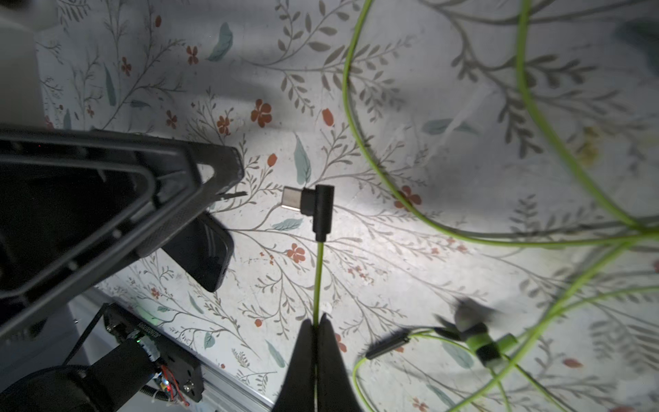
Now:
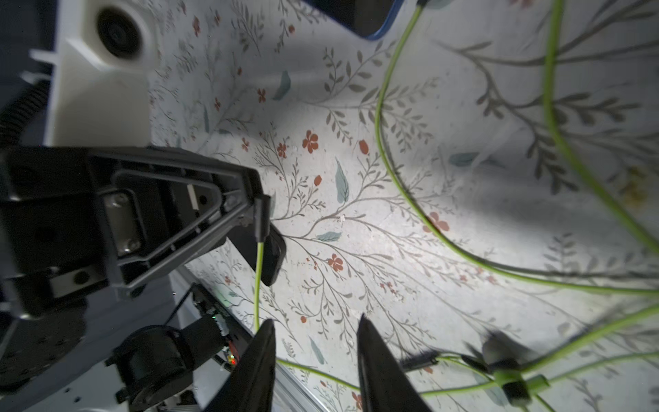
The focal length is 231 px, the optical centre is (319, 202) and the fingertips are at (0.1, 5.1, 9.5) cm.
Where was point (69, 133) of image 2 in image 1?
out of view
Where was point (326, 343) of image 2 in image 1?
[287, 344]
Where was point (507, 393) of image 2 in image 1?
[481, 357]
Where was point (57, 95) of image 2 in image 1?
out of view
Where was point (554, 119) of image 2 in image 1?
[525, 81]
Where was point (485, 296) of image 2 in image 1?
[456, 266]
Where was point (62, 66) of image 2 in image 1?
out of view
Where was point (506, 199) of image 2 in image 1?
[478, 166]
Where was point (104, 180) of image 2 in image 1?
out of view
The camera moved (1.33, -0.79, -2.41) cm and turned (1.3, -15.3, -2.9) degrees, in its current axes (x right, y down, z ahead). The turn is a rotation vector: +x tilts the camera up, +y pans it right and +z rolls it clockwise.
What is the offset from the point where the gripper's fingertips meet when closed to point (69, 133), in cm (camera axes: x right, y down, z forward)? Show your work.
In image 1: out of view, so can't triangulate
Estimated depth ≈ 10.1 cm
Right of the camera ≈ -11.0 cm
Down from the camera ≈ -2.8 cm
Offset = (right, down, depth) - fingertips = (-11.0, -2.8, 10.1) - (0.1, 5.1, 9.5) = (-11.1, -7.9, 0.6) cm
Between the fingers? no
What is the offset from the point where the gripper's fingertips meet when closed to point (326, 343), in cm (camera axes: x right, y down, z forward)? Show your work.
In image 1: (287, 344)
Lens distortion: small
With the camera's turn undone = (287, 344) rotated by (-1.3, 15.3, 2.9) degrees = (342, 350)
Shift in x = 342 - 326 = 16 px
Pixels from centre = 342 - 319 = 23 px
Depth = (focal length · move right - pixels from centre · move ahead) / shift = (231 · 1.33 - 23 · (-2.41)) / 16 = (307.23 - (-55.43)) / 16 = 362.66 / 16 = 22.7 cm
Right of the camera ≈ 0.7 cm
Down from the camera ≈ 13.0 cm
Offset = (right, down, depth) - fingertips = (0.7, 13.0, 22.7) - (0.1, 5.1, 9.5) = (0.6, 7.9, 13.2) cm
Between the fingers? no
